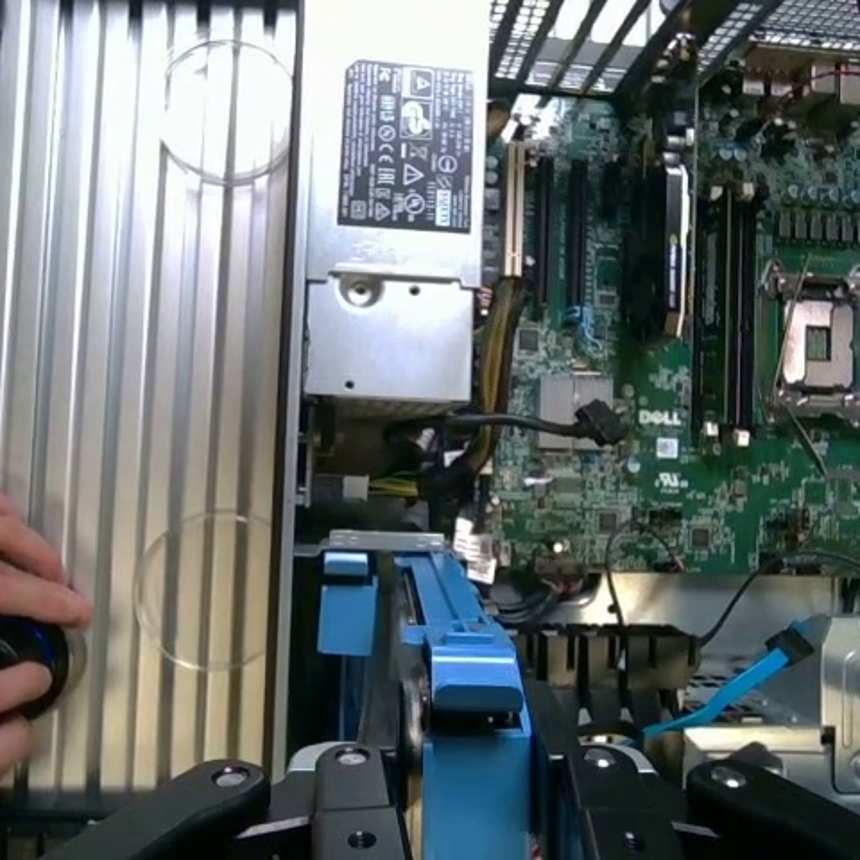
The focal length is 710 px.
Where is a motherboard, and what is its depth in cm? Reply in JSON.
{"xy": [785, 404], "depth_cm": 42.8}
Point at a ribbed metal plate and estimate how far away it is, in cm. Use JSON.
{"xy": [76, 309], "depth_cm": 42.1}
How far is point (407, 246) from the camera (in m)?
0.27
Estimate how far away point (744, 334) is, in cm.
42.6
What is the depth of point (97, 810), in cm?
40.0
